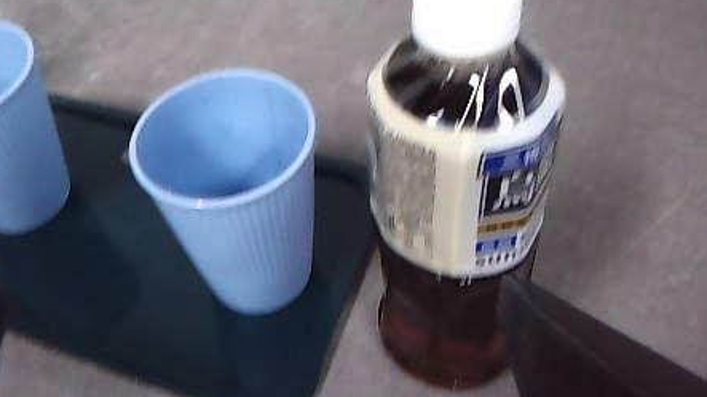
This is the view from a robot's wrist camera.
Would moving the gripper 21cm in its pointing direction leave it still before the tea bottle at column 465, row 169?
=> no
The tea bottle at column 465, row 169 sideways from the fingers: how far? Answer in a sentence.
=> The lateral offset of the tea bottle at column 465, row 169 from the gripper fingertips is 6.5cm to the right.
